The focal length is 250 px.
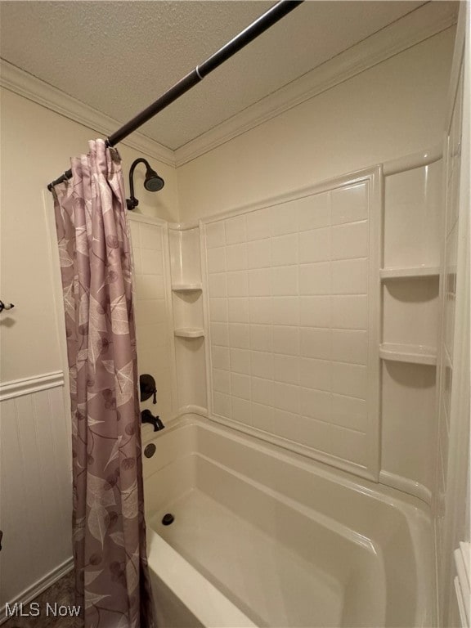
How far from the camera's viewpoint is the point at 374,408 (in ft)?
3.40

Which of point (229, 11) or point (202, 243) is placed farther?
point (202, 243)

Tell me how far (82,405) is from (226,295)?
88cm

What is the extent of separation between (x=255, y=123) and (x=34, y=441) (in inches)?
73.1

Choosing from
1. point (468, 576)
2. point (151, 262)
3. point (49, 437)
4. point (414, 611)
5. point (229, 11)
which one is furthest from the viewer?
point (151, 262)

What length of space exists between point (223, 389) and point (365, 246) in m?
1.09

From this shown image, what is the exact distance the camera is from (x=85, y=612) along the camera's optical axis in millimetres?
905

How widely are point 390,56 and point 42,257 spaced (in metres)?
1.63

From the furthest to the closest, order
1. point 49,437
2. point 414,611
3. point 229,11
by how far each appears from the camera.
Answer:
point 49,437
point 229,11
point 414,611

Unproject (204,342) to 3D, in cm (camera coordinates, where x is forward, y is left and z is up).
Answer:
(162, 21, -18)

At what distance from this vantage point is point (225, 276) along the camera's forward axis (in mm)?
1469

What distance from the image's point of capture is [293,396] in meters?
1.27

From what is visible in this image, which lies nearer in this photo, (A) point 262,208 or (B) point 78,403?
(B) point 78,403

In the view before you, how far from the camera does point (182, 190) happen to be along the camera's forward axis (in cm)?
165

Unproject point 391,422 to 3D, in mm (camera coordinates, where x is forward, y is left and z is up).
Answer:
(1023, -644, -448)

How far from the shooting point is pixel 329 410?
3.81ft

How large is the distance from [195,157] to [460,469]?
1.80 meters

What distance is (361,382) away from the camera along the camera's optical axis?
1.07 meters

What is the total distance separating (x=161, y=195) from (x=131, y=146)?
0.95ft

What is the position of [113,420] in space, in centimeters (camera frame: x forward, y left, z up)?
(90, 45, -39)

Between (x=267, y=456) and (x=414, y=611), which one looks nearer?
(x=414, y=611)

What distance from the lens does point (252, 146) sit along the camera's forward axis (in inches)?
51.8

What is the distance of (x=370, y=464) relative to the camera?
3.48 feet
